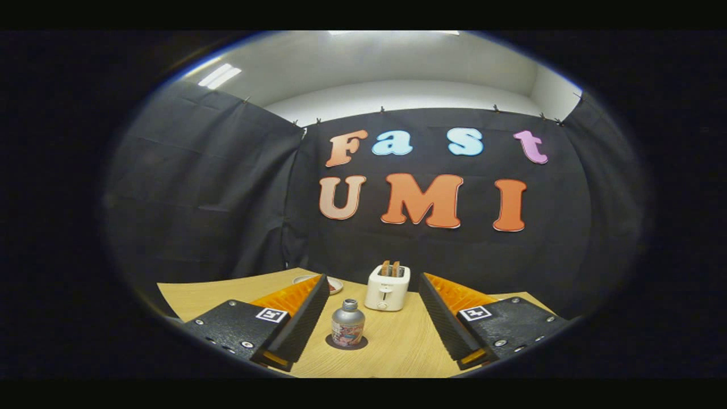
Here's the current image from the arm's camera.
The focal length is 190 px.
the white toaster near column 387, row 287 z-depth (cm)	54
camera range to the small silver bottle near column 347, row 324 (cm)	32
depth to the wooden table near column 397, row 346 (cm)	35
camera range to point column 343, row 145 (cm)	107
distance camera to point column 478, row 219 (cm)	74
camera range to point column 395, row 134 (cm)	94
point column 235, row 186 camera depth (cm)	79
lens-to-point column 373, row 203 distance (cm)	95
